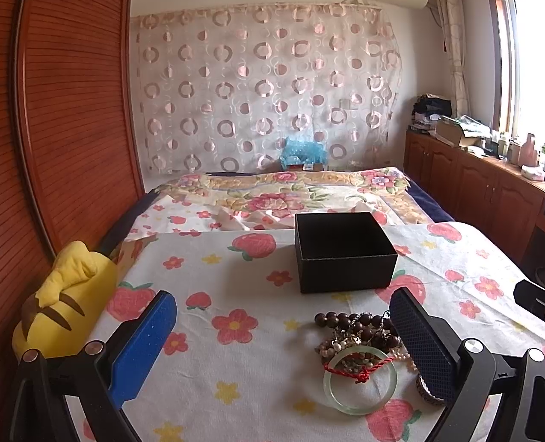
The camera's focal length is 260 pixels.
[request] Which one is closer up, pixel 497,194 or pixel 286,232?
[reply] pixel 286,232
[request] Could you tell me how far apart pixel 268,60 and pixel 206,272 really are (cm)? Number only.
[reply] 197.2
[request] Can you see a bed?
[reply] Yep
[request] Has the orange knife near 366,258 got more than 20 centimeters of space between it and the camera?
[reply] Not in view
